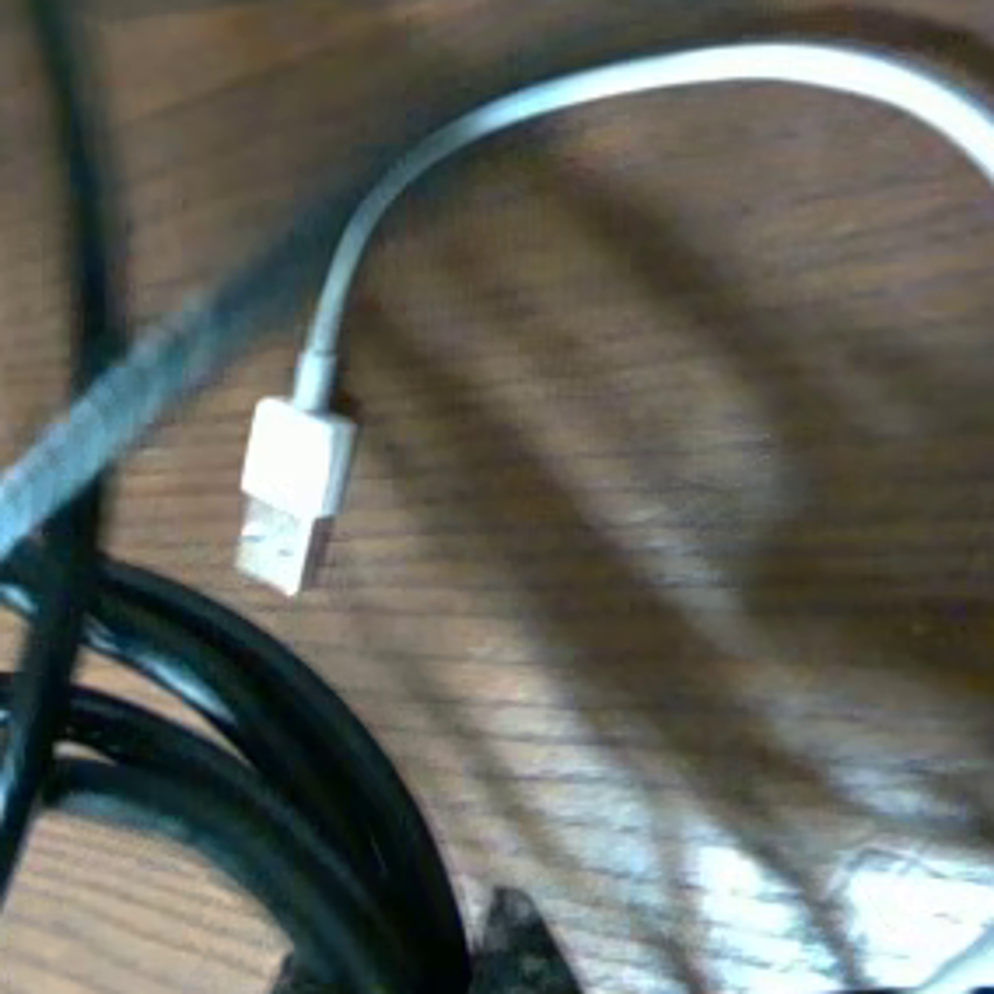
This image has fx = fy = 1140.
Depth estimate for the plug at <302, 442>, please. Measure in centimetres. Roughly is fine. roughly 16 centimetres
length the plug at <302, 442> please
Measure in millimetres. roughly 27 millimetres
